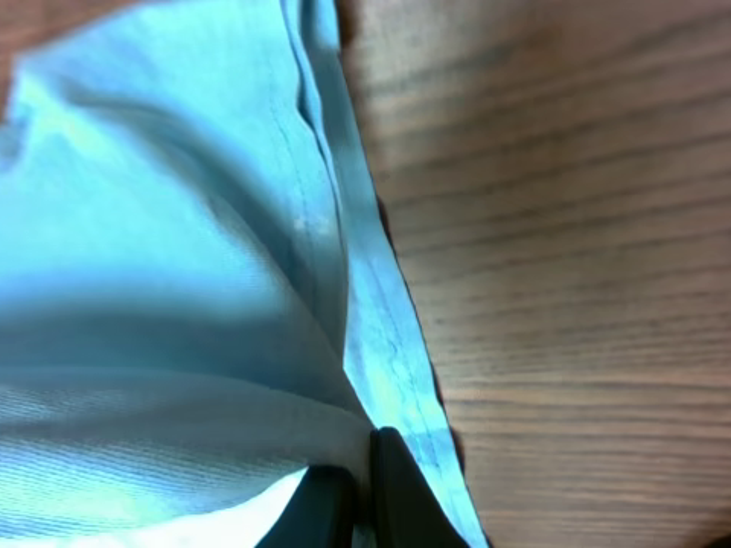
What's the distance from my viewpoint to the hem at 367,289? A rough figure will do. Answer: Roughly 18 centimeters.
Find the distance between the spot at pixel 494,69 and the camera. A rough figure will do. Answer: Its depth is about 14 centimeters.
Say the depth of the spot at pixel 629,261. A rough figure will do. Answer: Its depth is about 16 centimeters.
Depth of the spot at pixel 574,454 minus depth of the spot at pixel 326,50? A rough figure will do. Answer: About 6 centimeters.
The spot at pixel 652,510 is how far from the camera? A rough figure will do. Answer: Estimated at 21 centimeters.
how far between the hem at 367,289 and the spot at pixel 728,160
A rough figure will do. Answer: Best guess: 12 centimeters.
